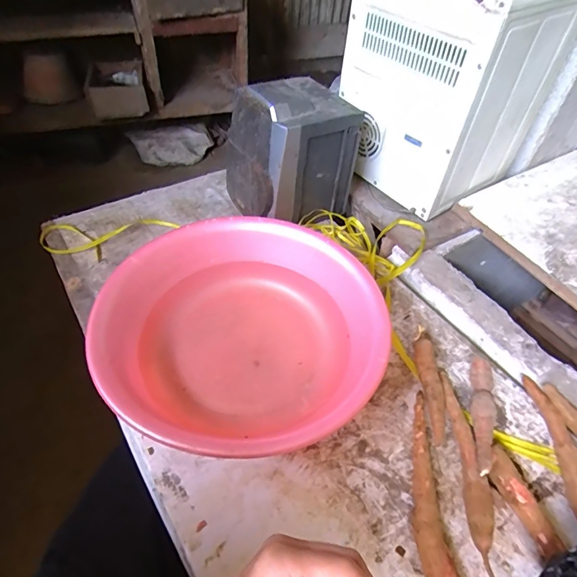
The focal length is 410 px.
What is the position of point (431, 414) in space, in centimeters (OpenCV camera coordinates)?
(21.1, 18.7, 61.0)

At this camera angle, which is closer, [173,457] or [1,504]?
[173,457]

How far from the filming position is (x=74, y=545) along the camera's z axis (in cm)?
50.4

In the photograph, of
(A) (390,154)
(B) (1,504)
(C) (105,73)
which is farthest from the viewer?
(C) (105,73)

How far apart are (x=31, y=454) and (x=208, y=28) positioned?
75.48 inches

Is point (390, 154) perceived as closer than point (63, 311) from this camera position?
Yes

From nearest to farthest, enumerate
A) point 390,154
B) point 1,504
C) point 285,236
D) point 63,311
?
point 285,236 → point 390,154 → point 1,504 → point 63,311

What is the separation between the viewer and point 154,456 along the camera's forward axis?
1.840 ft

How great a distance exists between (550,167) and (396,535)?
934mm

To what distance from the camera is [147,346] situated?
2.051ft

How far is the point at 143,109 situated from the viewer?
2.051 meters

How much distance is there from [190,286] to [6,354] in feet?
3.708

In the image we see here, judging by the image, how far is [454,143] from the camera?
2.467 ft

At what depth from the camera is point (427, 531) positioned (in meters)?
0.496

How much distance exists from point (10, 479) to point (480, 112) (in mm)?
1384

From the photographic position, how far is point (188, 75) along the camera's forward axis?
2194 millimetres

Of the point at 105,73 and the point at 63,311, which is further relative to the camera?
the point at 105,73

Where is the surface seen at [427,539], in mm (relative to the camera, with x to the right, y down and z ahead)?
(166, 300, 492)

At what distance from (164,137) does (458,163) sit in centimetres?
178.3

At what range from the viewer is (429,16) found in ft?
2.257

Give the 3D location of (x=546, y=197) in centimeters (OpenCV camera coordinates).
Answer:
(58.2, -20.6, 92.9)

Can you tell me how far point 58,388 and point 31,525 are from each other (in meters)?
0.388

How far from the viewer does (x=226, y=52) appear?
215.8cm
